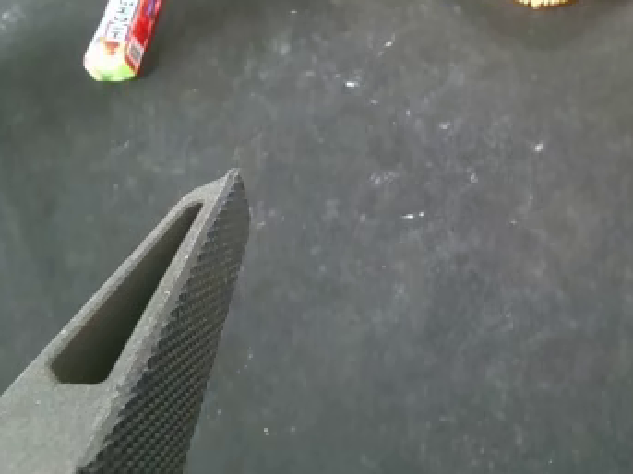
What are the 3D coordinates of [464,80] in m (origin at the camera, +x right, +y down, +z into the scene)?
(0.083, -0.088, 0.326)

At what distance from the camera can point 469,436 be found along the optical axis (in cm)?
23.2

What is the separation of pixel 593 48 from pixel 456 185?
0.382ft

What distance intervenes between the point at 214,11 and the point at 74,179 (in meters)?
0.145

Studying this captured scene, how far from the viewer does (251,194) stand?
32.8cm

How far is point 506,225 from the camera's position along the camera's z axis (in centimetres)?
27.3

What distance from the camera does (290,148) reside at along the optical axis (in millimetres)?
336

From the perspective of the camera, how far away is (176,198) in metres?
0.341

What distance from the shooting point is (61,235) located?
13.83 inches

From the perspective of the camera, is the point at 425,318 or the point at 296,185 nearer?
the point at 425,318

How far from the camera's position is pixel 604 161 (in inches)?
10.79

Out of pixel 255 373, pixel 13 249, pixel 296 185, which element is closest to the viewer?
pixel 255 373

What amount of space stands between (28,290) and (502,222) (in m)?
0.245

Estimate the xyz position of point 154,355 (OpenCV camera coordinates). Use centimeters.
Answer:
(-2.3, 1.7, 9.1)

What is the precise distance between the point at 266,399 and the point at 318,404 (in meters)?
0.024

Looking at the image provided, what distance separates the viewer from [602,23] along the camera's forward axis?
12.54 inches

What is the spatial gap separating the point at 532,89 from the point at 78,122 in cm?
27.4

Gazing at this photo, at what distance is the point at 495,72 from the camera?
1.058ft

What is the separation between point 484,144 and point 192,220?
218 mm

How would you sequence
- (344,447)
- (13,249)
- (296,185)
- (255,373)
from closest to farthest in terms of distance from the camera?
(344,447) < (255,373) < (296,185) < (13,249)

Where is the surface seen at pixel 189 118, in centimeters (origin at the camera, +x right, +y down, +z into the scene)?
(-7.3, -7.0, 37.1)

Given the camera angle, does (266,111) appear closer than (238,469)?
No

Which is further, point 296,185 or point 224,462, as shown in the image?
point 296,185
